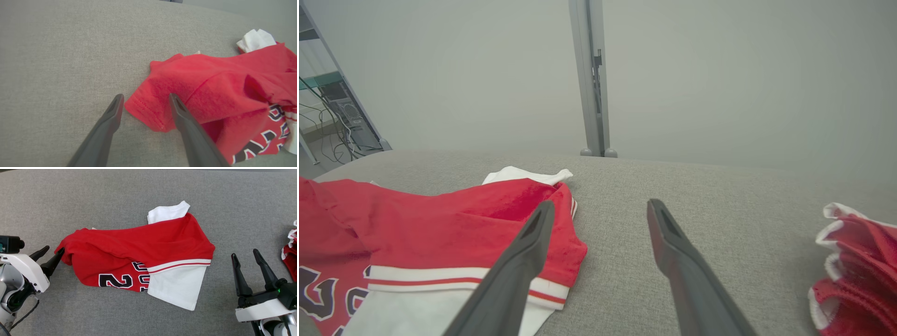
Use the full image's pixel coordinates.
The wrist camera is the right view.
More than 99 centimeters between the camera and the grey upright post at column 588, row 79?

no

